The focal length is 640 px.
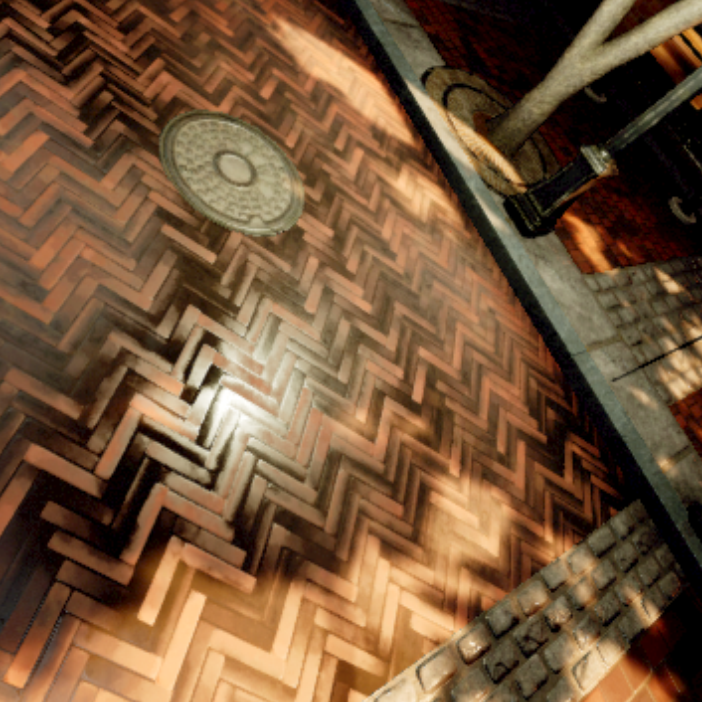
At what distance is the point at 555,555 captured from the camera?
4169mm

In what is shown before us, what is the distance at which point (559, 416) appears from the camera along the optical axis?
16.0 ft

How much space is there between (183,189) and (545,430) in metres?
2.99

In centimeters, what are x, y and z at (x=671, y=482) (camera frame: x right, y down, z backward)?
(234, 93, -503)

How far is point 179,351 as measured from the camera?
3.25 meters

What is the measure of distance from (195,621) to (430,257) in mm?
3098

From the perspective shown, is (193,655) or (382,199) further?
(382,199)

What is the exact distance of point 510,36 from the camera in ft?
26.0

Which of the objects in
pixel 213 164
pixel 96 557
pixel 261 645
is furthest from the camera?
pixel 213 164

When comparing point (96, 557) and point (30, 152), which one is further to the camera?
point (30, 152)

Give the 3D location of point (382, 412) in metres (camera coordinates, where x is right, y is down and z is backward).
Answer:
(0.18, 0.34, -3.87)

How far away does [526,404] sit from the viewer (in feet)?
15.4

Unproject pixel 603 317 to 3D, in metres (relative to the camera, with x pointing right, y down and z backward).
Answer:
(2.16, -0.33, -5.67)

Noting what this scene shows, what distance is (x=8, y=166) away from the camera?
3.13m

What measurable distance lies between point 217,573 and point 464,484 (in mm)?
1695

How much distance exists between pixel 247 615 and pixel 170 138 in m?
2.78

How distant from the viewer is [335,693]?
2964 millimetres

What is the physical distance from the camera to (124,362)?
3042mm

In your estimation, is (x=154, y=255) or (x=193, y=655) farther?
(x=154, y=255)

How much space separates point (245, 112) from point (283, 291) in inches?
60.0

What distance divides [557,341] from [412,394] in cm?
165

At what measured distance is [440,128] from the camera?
18.5ft

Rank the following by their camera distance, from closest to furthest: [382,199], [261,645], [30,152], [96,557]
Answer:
[96,557], [261,645], [30,152], [382,199]
